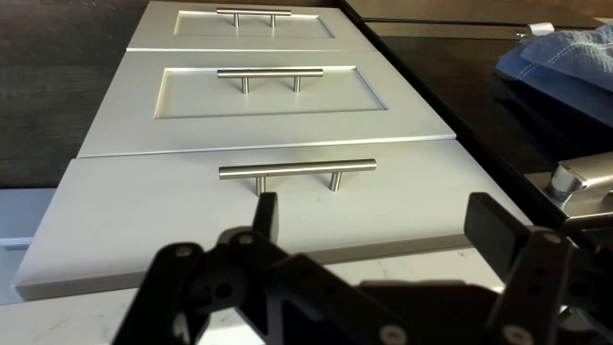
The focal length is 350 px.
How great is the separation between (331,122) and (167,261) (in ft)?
1.304

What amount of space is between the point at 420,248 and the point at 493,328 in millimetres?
258

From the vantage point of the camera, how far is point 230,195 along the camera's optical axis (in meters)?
0.348

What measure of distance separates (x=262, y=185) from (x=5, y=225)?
126.6cm

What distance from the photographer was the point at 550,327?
0.072 meters

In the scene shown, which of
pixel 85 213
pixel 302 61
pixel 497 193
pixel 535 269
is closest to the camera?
pixel 535 269

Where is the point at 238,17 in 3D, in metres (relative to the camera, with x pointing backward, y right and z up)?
(-0.821, -0.163, 0.364)

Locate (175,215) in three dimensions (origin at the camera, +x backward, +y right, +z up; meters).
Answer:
(-0.322, -0.121, -0.039)

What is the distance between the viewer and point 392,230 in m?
0.327

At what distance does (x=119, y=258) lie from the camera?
0.926 feet

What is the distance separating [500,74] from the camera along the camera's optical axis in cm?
62.2

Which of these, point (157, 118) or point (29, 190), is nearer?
point (157, 118)

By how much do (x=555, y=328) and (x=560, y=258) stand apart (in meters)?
0.040

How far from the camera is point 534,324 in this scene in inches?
2.85

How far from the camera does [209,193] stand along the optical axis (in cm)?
34.9

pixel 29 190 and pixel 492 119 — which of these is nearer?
pixel 492 119

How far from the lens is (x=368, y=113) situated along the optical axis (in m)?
0.508

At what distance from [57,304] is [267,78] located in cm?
44.5

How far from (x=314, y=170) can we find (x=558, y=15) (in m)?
1.121

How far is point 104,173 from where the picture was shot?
1.186 feet

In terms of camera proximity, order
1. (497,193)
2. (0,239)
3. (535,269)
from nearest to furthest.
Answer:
(535,269), (497,193), (0,239)

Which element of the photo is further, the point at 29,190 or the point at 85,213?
the point at 29,190

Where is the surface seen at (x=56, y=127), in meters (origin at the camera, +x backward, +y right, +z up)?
(-1.159, -0.830, 0.152)
